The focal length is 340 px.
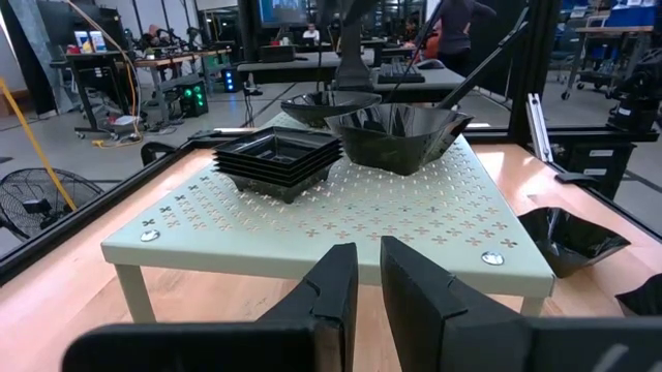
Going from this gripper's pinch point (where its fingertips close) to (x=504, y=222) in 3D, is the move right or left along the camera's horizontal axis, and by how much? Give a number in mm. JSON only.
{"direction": "right", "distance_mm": 87}

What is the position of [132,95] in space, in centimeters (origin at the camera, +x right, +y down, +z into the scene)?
(-215.9, -101.2, 357.0)

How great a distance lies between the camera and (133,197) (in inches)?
21.89

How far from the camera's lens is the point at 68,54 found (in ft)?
10.831

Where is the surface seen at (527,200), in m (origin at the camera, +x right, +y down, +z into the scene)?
(0.293, 0.017, 0.504)

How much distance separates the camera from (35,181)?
1.519 m

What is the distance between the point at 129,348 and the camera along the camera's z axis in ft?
0.119

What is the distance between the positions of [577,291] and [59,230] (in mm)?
614

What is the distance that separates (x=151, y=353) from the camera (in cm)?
3.6

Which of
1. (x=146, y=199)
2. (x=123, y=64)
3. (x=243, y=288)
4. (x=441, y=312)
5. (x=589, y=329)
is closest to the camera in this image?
(x=589, y=329)

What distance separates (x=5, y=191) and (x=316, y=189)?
1.988 m

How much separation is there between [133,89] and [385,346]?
4116 mm

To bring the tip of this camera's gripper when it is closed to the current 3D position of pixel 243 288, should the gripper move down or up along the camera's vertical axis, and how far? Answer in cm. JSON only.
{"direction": "down", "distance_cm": 8.4}

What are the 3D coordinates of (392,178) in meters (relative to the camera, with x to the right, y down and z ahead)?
(0.045, -0.009, 0.257)

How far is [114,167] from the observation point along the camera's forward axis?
282.8cm

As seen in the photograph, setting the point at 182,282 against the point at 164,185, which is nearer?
the point at 182,282

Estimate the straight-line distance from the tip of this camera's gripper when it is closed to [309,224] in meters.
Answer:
0.085

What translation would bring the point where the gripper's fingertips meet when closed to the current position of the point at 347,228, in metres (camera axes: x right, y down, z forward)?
(-0.003, 0.003, 0.077)

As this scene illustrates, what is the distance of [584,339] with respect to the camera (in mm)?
35

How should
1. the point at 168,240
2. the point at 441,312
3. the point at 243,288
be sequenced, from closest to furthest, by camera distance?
the point at 441,312 → the point at 168,240 → the point at 243,288

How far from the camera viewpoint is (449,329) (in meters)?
0.056

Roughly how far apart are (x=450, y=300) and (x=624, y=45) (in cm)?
480.4

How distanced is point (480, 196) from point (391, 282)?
6.08 inches

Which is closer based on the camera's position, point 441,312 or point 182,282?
point 441,312

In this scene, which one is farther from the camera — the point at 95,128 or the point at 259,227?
the point at 95,128

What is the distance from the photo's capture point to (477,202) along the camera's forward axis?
213mm

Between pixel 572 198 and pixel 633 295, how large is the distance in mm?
242
